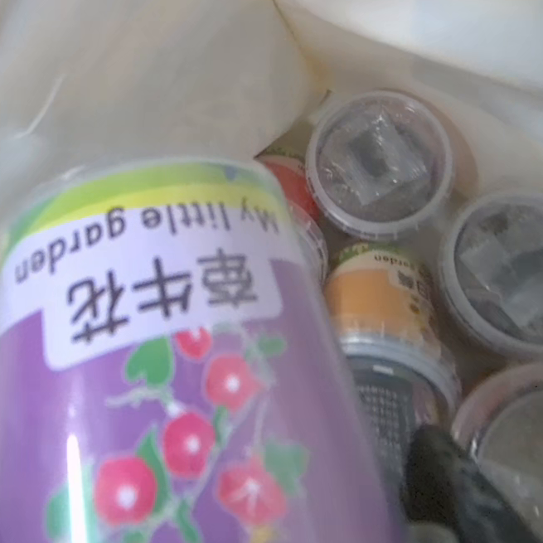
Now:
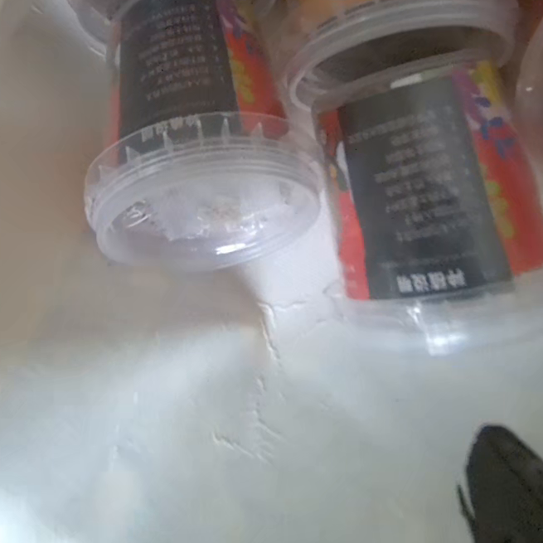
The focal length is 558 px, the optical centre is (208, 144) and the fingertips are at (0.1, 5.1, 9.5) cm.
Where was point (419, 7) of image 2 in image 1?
[405, 351]
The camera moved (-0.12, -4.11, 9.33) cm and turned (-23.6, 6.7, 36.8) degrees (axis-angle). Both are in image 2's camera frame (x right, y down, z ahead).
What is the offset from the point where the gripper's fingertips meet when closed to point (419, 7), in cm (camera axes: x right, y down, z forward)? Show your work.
Match in image 1: (405, 351)
Lens distortion: small, but non-square pixels can throw off triangulation
Depth by eye ≈ 14.0 cm
Right of the camera ≈ 5.3 cm
Down from the camera ≈ -3.2 cm
From the fingertips = (right, down, depth) − fingertips = (5.3, -3.2, 14.0) − (0.1, 5.1, 9.5) = (5.2, -8.3, 4.5) cm
Between the fingers? no
